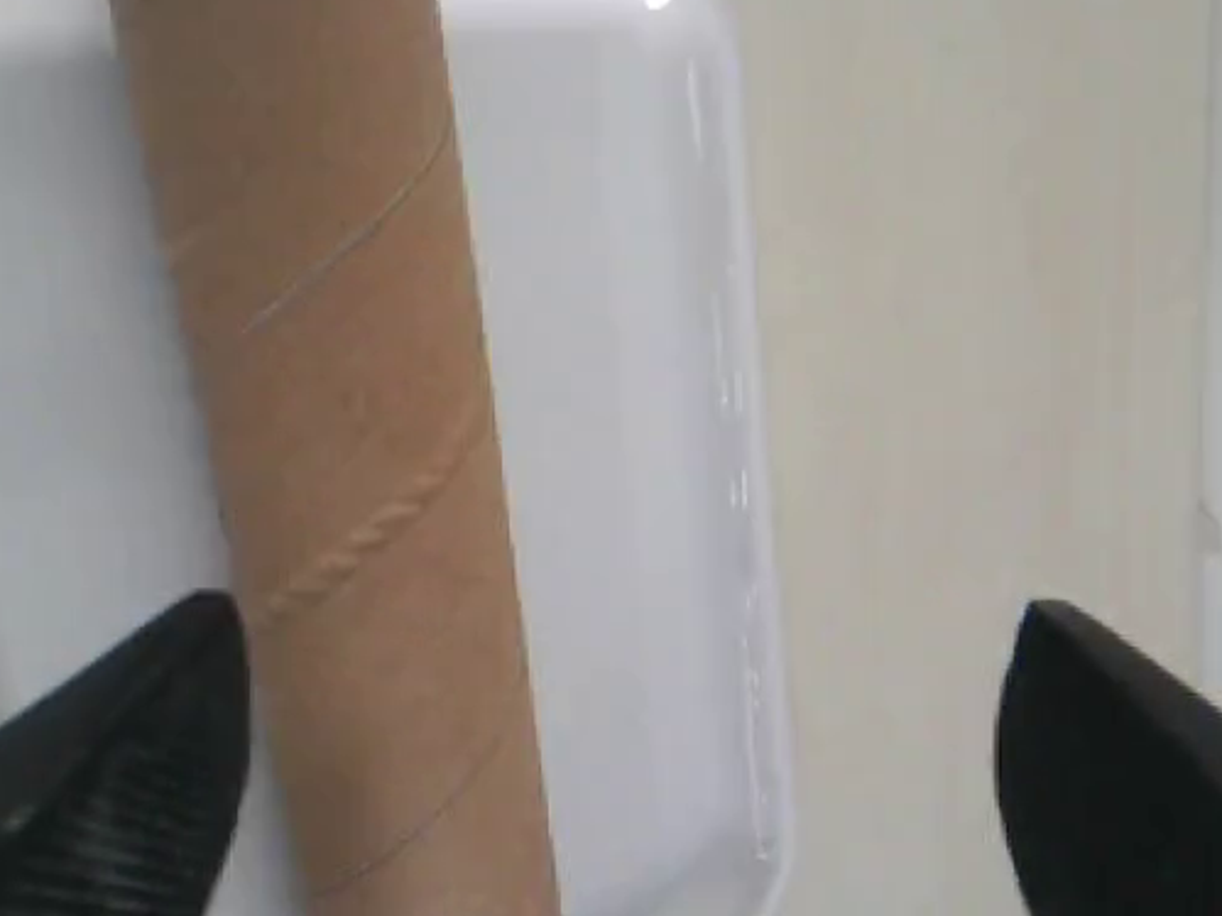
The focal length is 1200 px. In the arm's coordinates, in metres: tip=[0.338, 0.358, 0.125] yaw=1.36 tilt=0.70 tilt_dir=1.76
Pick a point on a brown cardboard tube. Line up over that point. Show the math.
Brown cardboard tube: pixel (334, 366)
Spot straight below the gripper: (284, 511)
Offset right in the image ~ 0.006 m
Offset up in the image ~ 0.023 m
Image right, in the arm's axes = (cos(yaw), sin(yaw)) = (cos(1.36), sin(1.36)) = (0.209, 0.978)
Image up, in the arm's axes = (-sin(yaw), cos(yaw)) = (-0.978, 0.209)
Move = offset right * image right + offset up * image up = 0.006 * (0.209, 0.978) + 0.023 * (-0.978, 0.209) = (-0.021, 0.011) m
Target = tip + move = (0.338, 0.358) + (-0.021, 0.011) = (0.317, 0.369) m
Length of the move = sqrt((-0.021)**2 + 0.011**2) = 0.024 m
Lined up before the move (within 0.02 m)? 0.024 >= 0.02, so no
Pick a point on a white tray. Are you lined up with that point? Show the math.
White tray: pixel (628, 314)
Spot straight below the gripper: (284, 511)
Offset right in the image ~ 0.100 m
Offset up in the image ~ 0.025 m
Image right, in the arm's axes = (cos(yaw), sin(yaw)) = (cos(1.36), sin(1.36)) = (0.209, 0.978)
Image up, in the arm's axes = (-sin(yaw), cos(yaw)) = (-0.978, 0.209)
Move = offset right * image right + offset up * image up = 0.100 * (0.209, 0.978) + 0.025 * (-0.978, 0.209) = (-0.004, 0.103) m
Target = tip + move = (0.338, 0.358) + (-0.004, 0.103) = (0.334, 0.461) m
Length of the move = sqrt((-0.004)**2 + 0.103**2) = 0.103 m
Lined up (within 0.02 m)? 0.103 >= 0.02, so no
